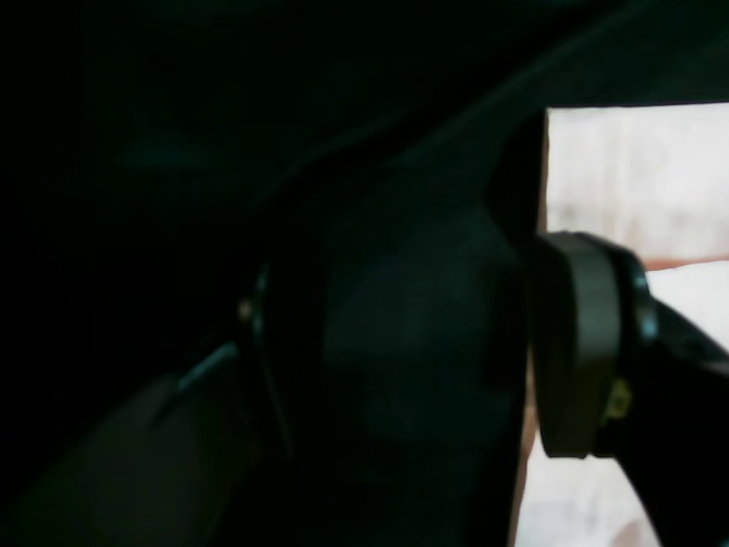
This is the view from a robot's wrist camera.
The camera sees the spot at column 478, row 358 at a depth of twenty centimetres.
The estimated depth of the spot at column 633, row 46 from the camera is eighteen centimetres.
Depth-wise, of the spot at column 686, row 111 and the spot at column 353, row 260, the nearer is the spot at column 686, row 111.
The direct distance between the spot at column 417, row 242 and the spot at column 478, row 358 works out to five centimetres.
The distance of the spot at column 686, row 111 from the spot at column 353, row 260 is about fourteen centimetres.
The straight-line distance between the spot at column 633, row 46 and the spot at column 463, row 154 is seven centimetres.
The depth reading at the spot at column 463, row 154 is twenty centimetres.
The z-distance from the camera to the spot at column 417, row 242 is twenty-one centimetres.
